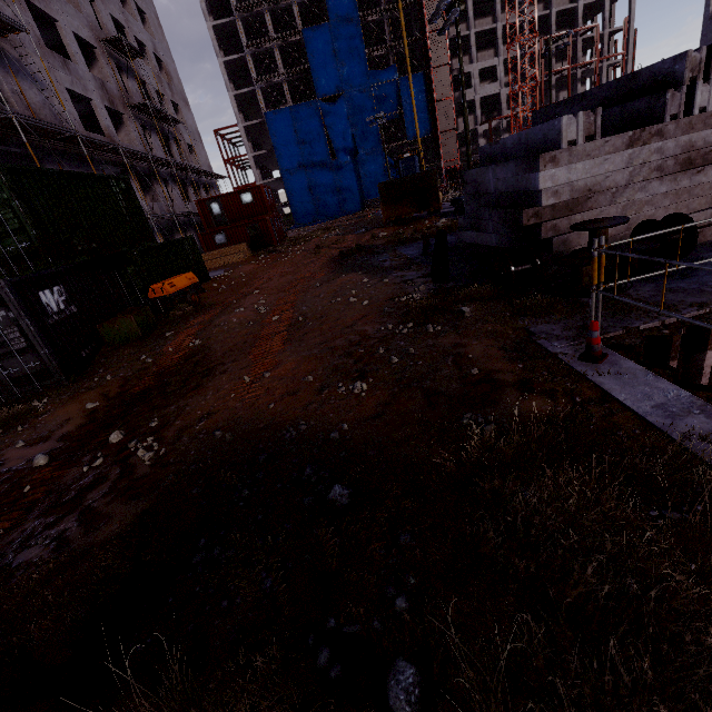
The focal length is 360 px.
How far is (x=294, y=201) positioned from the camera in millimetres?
56281

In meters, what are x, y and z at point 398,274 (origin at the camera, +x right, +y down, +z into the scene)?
(1.31, -2.49, 10.86)

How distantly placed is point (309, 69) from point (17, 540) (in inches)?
2520

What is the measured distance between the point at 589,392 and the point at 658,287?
3.46 metres

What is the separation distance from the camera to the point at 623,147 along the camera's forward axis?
21.6ft

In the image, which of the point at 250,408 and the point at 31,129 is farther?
the point at 31,129

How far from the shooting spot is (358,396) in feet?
16.4

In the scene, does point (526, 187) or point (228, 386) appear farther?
point (526, 187)

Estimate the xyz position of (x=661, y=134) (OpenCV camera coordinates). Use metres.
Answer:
(5.63, -4.09, 6.56)

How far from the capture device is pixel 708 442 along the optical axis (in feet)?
9.70

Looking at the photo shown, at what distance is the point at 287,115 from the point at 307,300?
2120 inches

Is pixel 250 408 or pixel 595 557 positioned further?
pixel 250 408

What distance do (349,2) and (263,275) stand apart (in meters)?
52.4

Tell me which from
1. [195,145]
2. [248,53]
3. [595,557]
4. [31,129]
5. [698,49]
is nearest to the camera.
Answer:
[595,557]

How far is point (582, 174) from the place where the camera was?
6664 millimetres

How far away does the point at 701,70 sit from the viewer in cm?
622

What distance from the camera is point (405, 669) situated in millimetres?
1979

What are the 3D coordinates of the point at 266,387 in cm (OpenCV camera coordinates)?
(-148, 52, 588)

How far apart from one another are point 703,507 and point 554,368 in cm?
220

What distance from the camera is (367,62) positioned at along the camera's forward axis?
5025 cm

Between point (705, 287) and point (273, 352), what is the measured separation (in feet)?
24.0

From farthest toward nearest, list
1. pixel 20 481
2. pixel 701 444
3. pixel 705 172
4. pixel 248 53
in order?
pixel 248 53 > pixel 705 172 > pixel 20 481 > pixel 701 444

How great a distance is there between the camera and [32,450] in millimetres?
6074
